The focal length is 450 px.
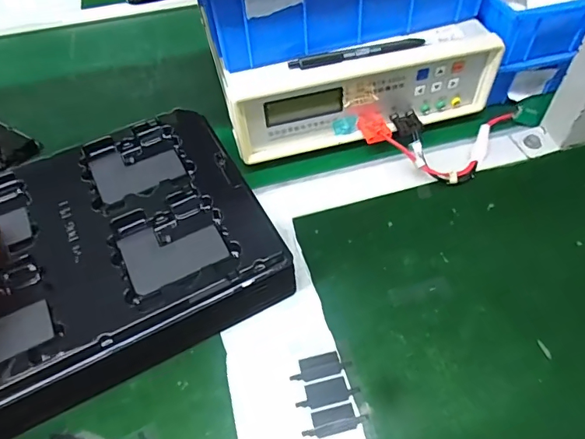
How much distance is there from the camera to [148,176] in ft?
1.366

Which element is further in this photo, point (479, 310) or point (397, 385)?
point (479, 310)

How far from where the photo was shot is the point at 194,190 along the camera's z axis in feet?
1.319

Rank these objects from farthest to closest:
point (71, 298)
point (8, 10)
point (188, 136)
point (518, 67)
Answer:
1. point (8, 10)
2. point (518, 67)
3. point (188, 136)
4. point (71, 298)

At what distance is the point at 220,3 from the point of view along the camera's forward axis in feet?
1.260

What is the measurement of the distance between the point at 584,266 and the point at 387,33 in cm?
29.1

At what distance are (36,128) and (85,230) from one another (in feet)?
0.796

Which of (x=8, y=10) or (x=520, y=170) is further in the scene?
(x=8, y=10)

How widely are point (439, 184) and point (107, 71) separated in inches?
18.09

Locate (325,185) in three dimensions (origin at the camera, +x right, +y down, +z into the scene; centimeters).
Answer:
(3.6, -3.6, 48.0)

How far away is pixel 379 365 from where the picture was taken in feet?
1.179

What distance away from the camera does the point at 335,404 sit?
344 millimetres

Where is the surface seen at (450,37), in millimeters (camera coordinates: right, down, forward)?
(161, -186, 452)

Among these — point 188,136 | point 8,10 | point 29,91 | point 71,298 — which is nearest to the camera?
point 71,298

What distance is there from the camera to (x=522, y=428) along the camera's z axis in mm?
323

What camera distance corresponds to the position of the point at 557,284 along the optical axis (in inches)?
15.31

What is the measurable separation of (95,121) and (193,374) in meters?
0.351

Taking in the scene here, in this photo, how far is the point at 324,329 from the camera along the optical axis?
1.255ft

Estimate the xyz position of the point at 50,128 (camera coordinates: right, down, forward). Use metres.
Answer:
(-0.289, -0.109, 0.546)

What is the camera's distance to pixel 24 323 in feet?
1.115

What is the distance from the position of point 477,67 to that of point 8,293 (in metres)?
0.487

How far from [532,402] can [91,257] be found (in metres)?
0.359

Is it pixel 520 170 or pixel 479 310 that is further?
pixel 520 170
